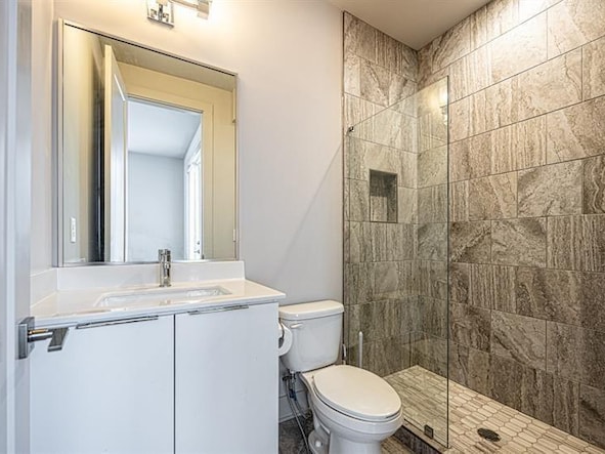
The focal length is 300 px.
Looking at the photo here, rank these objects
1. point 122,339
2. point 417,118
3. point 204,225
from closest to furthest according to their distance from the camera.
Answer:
point 122,339, point 204,225, point 417,118

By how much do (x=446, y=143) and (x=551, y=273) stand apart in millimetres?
974

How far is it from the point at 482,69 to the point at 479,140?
1.64 ft

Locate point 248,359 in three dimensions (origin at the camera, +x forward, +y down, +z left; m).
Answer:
(1.24, 0.55, 0.23)

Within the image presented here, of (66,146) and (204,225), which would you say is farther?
(204,225)

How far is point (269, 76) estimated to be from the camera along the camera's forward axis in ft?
6.03

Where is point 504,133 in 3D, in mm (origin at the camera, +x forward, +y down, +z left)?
(2011, -618, -1335)

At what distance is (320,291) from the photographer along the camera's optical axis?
2.03 m

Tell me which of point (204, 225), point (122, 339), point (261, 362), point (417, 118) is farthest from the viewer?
point (417, 118)

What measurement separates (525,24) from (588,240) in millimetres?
1373

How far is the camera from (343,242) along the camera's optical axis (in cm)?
215

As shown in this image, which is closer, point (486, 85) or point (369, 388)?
point (369, 388)

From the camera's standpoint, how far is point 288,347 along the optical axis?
1510 mm

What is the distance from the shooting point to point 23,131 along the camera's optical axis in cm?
60

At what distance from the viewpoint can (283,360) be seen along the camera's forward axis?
174cm

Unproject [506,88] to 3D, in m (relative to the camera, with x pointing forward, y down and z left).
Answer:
(2.00, -0.91, -1.34)

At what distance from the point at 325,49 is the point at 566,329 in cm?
226

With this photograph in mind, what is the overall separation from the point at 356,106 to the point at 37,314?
2.10 metres

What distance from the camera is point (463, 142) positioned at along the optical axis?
2258 millimetres

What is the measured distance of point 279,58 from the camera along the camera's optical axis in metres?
1.88

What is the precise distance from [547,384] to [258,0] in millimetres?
2843

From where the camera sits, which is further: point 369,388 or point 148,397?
point 369,388

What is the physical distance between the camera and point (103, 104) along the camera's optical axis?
1423mm
